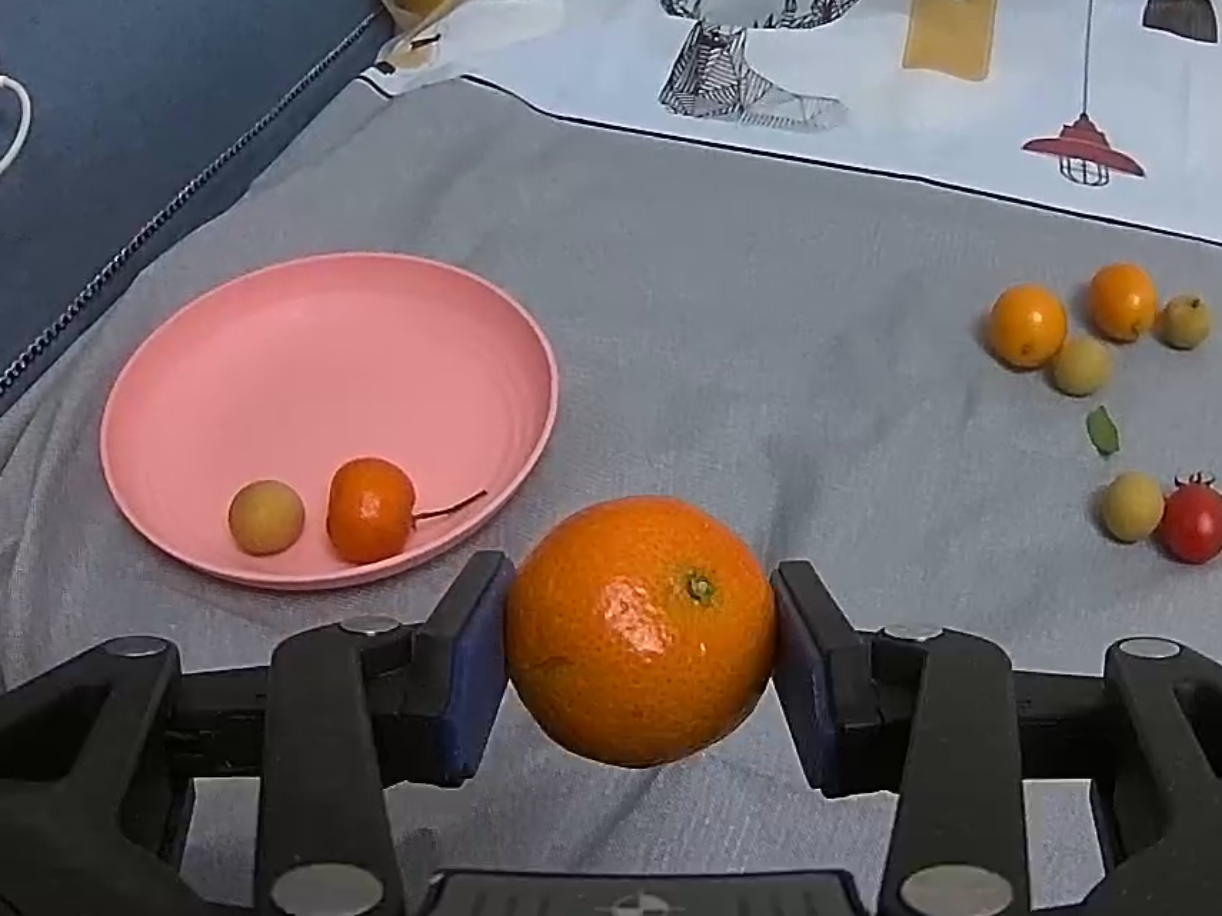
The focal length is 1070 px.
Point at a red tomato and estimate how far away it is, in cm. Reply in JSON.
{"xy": [1196, 518], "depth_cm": 38.9}
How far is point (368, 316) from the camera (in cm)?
49.8
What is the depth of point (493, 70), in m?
0.696
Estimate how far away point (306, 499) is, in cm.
41.5
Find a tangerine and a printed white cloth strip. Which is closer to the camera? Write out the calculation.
Tangerine: at (639, 629), depth ≈ 11.9 cm
Printed white cloth strip: at (1014, 45), depth ≈ 69.6 cm
Compare the depths: 11.9 < 69.6
Closer to the camera: tangerine
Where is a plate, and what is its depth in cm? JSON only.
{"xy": [313, 359], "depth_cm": 47.7}
